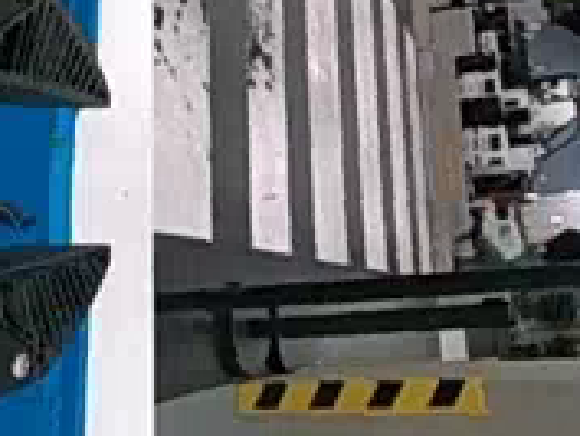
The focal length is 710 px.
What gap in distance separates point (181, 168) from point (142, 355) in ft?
5.603

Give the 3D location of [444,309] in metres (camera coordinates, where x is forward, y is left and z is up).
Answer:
(2.225, -0.485, -0.284)

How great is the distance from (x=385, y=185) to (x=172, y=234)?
2.925m

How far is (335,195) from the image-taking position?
3689 mm

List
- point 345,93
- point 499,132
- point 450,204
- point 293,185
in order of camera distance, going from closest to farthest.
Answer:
point 293,185 < point 345,93 < point 450,204 < point 499,132

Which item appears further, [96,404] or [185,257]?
[185,257]

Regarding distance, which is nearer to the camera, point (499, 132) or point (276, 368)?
point (276, 368)

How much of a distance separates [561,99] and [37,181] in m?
8.685

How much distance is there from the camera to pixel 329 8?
3804 millimetres

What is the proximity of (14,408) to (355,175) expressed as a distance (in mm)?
3835

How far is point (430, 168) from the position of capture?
22.820ft

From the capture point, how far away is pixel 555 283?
4.529ft

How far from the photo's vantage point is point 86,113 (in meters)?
0.440

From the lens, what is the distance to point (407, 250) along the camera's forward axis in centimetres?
544.0

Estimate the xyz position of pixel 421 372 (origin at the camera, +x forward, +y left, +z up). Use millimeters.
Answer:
(2384, -440, -510)

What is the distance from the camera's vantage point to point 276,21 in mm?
3006

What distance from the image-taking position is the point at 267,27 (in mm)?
2892

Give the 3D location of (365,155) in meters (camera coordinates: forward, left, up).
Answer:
(4.331, -0.467, 0.386)

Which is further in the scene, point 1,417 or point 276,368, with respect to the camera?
point 276,368

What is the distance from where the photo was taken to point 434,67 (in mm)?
7255

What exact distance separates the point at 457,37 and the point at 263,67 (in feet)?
15.472

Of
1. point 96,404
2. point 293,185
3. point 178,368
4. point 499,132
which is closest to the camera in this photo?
point 96,404

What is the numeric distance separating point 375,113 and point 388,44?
88.8cm
